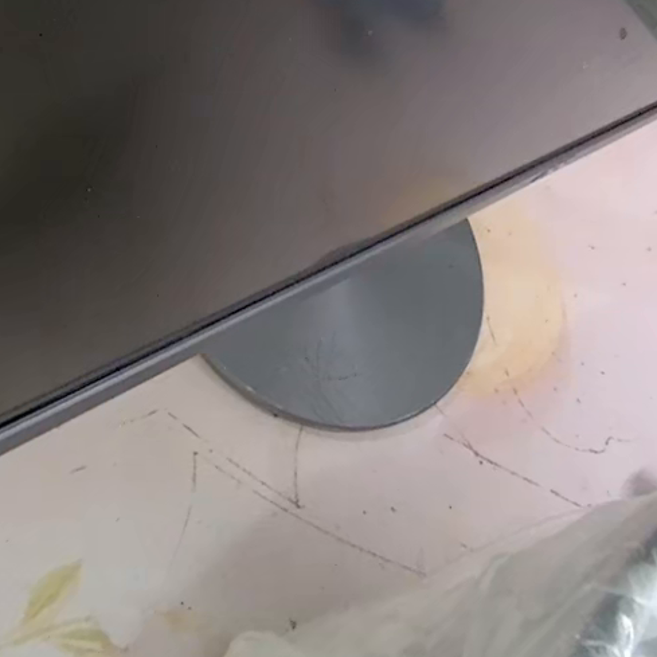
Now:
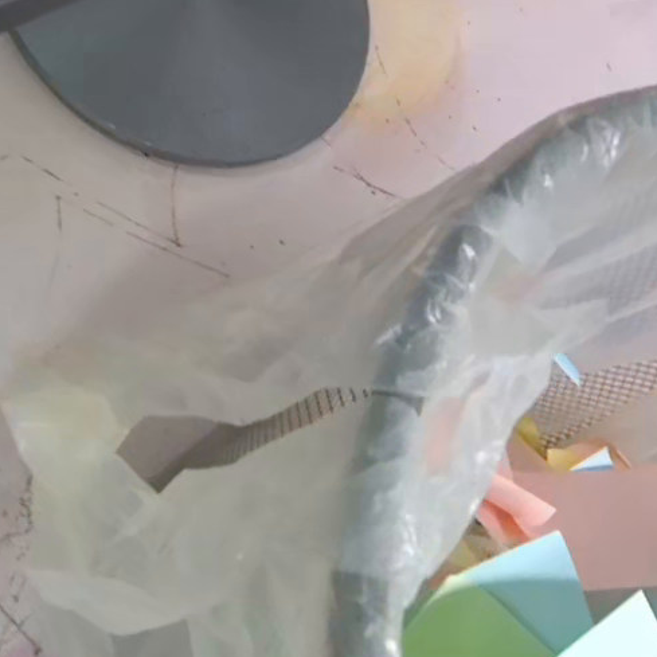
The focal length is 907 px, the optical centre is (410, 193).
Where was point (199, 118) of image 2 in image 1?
[326, 383]
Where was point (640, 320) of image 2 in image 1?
out of view
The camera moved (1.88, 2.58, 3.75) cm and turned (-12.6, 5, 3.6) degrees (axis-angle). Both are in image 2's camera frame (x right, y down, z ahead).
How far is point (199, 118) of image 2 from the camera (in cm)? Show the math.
Match in image 1: (326, 383)
Lens distortion: small, but non-square pixels can throw off triangulation
Depth ≈ 43.5 cm
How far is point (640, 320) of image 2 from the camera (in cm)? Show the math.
Match in image 1: out of view, so can't triangulate
Depth ≈ 28.4 cm
